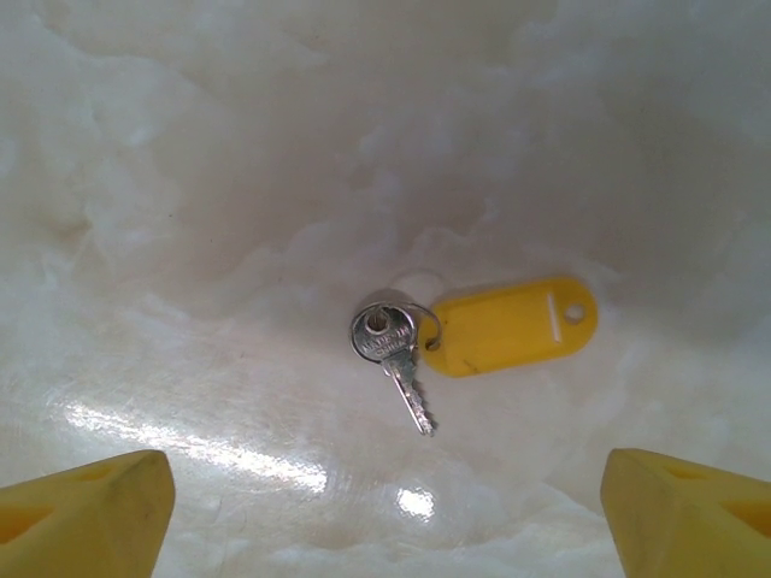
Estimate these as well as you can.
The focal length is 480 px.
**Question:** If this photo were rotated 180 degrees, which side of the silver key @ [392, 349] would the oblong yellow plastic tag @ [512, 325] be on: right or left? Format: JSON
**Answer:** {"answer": "left"}

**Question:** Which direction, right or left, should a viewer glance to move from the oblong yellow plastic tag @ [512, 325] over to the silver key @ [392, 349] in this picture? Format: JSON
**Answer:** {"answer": "left"}

